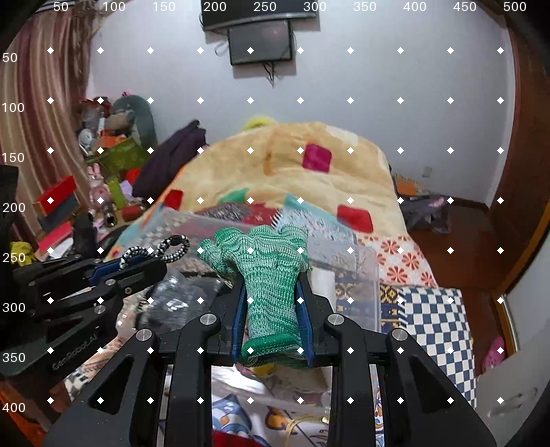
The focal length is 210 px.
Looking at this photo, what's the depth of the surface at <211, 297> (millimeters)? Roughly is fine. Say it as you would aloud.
one hundred eighty-six millimetres

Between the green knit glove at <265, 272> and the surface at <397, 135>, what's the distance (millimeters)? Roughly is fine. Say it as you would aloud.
one thousand five hundred fifty-four millimetres

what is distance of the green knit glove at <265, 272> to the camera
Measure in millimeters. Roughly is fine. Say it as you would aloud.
one hundred ten millimetres

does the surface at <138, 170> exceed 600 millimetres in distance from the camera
yes

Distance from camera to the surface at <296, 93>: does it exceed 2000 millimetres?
no

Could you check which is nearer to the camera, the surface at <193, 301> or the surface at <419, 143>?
the surface at <193, 301>

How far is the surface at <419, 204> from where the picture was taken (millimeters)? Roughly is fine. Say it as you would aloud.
one thousand forty-three millimetres

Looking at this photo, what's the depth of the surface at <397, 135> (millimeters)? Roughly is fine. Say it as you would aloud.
one thousand one hundred eighty-five millimetres

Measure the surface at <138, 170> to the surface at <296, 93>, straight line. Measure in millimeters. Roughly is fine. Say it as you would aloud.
one thousand eighty-two millimetres

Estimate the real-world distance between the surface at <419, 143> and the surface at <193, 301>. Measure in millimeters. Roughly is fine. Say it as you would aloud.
one thousand six hundred sixty-nine millimetres

